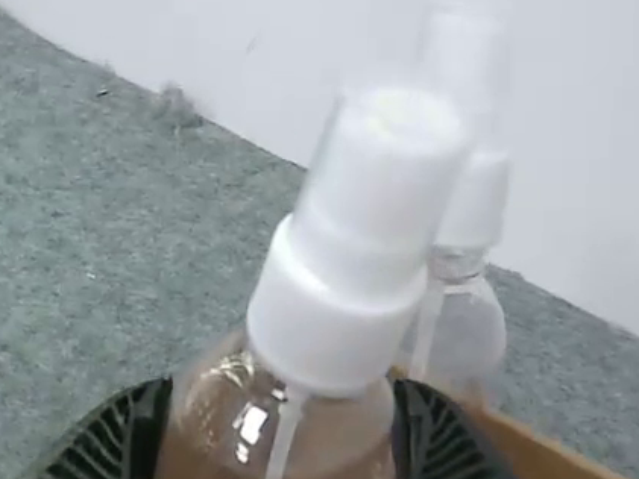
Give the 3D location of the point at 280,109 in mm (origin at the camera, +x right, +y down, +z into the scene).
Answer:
(-22, -71, 379)

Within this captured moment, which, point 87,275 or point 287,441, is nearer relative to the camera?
point 287,441

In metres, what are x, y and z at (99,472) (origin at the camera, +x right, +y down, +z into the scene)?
(-0.031, 0.033, 0.095)

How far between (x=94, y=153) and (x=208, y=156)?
6.2 centimetres

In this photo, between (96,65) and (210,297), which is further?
(96,65)

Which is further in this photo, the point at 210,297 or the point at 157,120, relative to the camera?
the point at 157,120

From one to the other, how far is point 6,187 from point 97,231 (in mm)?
56

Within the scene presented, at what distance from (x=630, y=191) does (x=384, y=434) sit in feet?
0.772

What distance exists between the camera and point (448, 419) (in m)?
0.113

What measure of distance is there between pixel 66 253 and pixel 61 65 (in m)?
0.193

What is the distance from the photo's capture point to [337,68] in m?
0.352

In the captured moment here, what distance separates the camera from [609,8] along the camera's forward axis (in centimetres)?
28.2

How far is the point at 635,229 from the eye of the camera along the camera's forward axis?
31.8cm

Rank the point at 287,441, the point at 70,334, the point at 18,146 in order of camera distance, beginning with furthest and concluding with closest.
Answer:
the point at 18,146 > the point at 70,334 > the point at 287,441

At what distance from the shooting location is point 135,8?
0.408 m

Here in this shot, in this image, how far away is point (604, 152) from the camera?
310 millimetres

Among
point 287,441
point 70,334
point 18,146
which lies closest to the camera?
point 287,441

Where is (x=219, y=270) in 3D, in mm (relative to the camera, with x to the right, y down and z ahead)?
(-45, 14, 307)

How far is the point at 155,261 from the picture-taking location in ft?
0.997

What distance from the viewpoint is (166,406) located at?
4.63 inches

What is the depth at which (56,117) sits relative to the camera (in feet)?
1.271

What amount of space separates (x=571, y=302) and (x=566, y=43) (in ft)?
0.409

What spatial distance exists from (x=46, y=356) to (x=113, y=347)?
24mm
